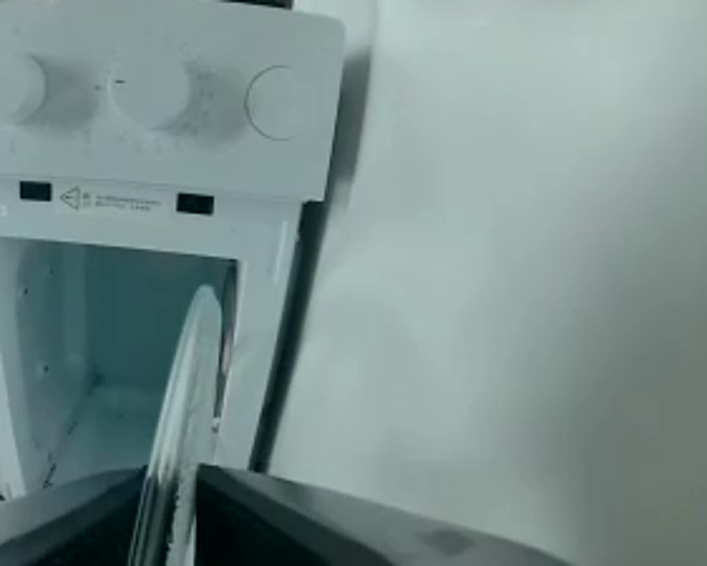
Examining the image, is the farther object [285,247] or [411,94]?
[285,247]

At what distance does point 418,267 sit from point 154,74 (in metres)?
0.143

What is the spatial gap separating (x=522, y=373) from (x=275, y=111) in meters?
0.152

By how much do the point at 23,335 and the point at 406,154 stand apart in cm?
34.0

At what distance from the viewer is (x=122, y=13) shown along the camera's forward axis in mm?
131

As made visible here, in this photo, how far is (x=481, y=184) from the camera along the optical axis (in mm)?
125

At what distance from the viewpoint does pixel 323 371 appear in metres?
0.236

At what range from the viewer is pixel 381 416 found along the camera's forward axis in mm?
166

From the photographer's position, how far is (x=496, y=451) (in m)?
0.105

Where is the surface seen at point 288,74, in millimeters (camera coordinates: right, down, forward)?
(-25, -101, 173)

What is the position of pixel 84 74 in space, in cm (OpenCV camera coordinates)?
(-11.6, -10.3, 13.3)

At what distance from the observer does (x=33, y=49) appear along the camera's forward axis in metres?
0.118

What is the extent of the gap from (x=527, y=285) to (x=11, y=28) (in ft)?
0.764

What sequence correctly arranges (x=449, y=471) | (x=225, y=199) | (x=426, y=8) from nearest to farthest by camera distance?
1. (x=449, y=471)
2. (x=426, y=8)
3. (x=225, y=199)

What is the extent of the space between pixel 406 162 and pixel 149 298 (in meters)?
0.406

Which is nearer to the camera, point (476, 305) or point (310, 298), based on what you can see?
point (476, 305)

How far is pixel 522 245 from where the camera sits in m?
0.108

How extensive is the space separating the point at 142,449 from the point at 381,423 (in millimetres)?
374

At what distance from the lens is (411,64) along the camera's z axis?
0.162m

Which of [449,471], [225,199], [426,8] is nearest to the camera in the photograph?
[449,471]

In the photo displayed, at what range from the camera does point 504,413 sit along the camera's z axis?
4.17 inches

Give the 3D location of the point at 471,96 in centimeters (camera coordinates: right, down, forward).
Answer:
(4.2, -6.0, 12.8)

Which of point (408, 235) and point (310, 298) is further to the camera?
point (310, 298)
